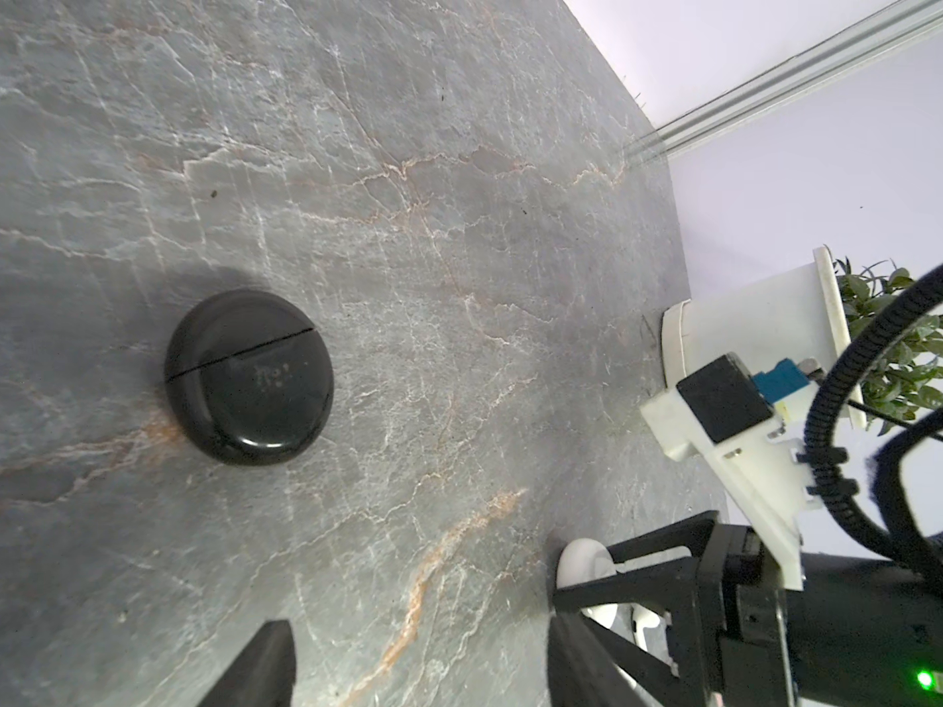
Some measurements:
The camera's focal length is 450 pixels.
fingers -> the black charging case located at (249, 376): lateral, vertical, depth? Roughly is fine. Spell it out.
Forty-three millimetres left, thirty-six millimetres up, fifty-one millimetres forward

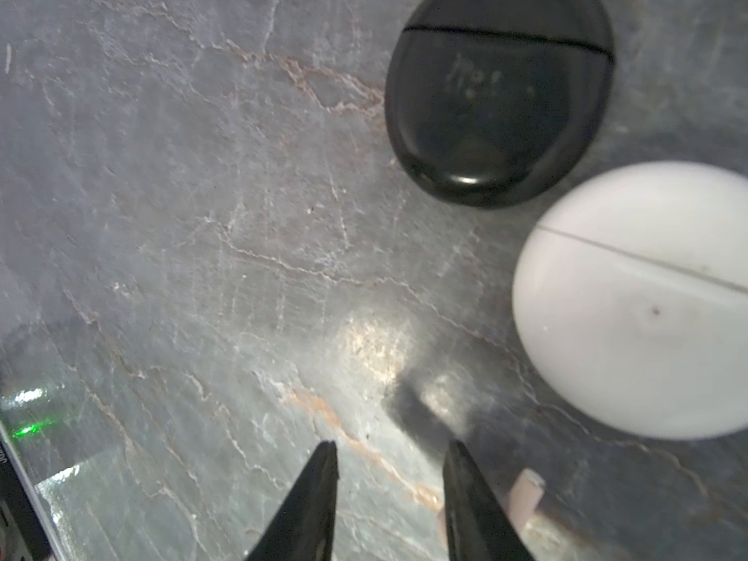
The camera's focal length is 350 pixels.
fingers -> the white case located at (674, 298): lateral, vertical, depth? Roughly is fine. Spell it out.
Fifty-one millimetres right, fifty-five millimetres up, ten millimetres back

